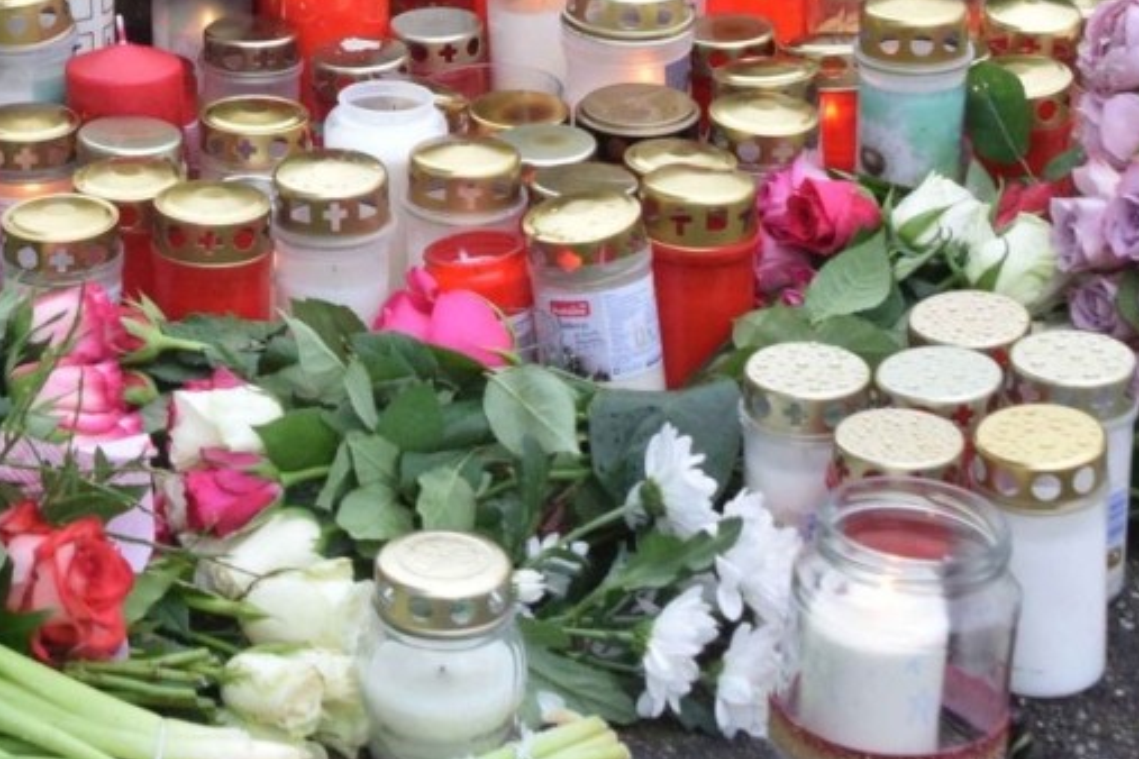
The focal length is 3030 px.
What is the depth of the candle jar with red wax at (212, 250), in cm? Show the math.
Edge pixels: (213, 181), (213, 316)
Real size ≈ 11.5 cm
Apparent size = 316 − 181 = 135 px
Distance = focal length × real size ÷ apparent size = 3030 × 11.5 ÷ 135 = 258.1 cm
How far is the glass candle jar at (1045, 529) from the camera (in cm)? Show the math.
Edge pixels: (1039, 401), (1043, 699)
Real size ≈ 21.7 cm
Apparent size = √((1043 − 1039)² + (699 − 401)²) = 298 px
Distance = focal length × real size ÷ apparent size = 3030 × 21.7 ÷ 298 = 220.6 cm
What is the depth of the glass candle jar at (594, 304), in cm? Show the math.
Edge pixels: (584, 196), (607, 383)
Real size ≈ 15.4 cm
Apparent size = √((607 − 584)² + (383 − 196)²) = 188 px
Distance = focal length × real size ÷ apparent size = 3030 × 15.4 ÷ 188 = 248.2 cm
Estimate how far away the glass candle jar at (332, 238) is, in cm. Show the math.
Edge pixels: (369, 156), (370, 326)
Real size ≈ 14.5 cm
Apparent size = √((370 − 369)² + (326 − 156)²) = 170 px
Distance = focal length × real size ÷ apparent size = 3030 × 14.5 ÷ 170 = 258.4 cm
